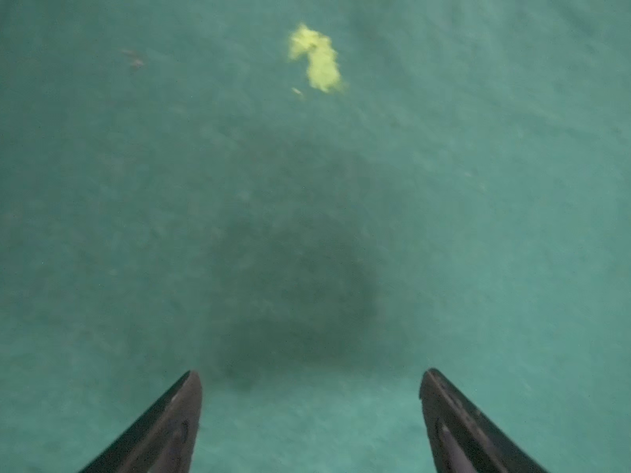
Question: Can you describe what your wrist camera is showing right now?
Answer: I'm looking at a mostly bare, dull green surface with a soft shadow across the middle. Near the top there is an irregular yellow-green patch with a tiny speck of similar colour beside it. Two dark gripper fingertips poke in at the bottom corners of the view.

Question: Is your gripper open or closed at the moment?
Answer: My gripper is open, with a wide gap between the two fingers.

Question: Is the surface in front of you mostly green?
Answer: Yes, it's a dull green.

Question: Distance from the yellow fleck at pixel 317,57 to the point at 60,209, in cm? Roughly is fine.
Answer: approximately 12cm

